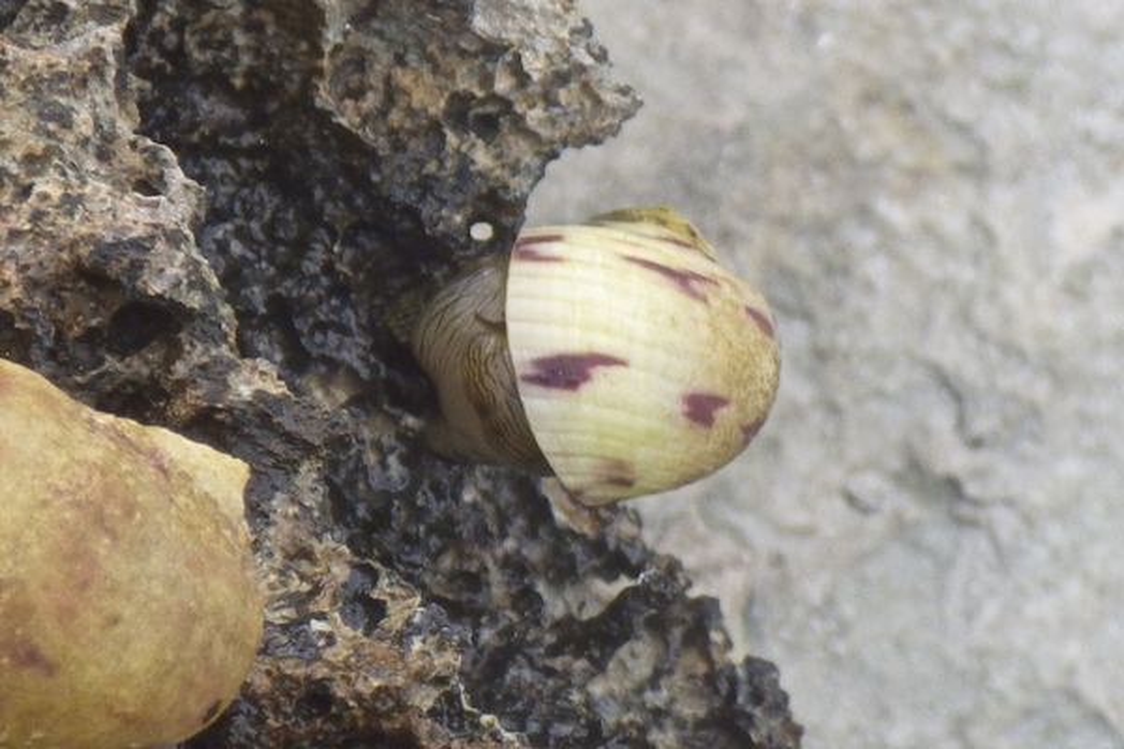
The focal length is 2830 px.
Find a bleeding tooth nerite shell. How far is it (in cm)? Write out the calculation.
Position in the image: (604, 354)
Opposite edges: (420, 358), (776, 354)
Apparent span = sqrt((776 - 420)**2 + (358 - 354)**2) = 356 px
Actual span ~ 2.6 cm
Depth = focal length * actual span / apparent span = 2830 * 2.6 / 356 = 20.7 cm
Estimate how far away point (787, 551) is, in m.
0.262
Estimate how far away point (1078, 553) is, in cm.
26.2
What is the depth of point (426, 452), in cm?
21.5
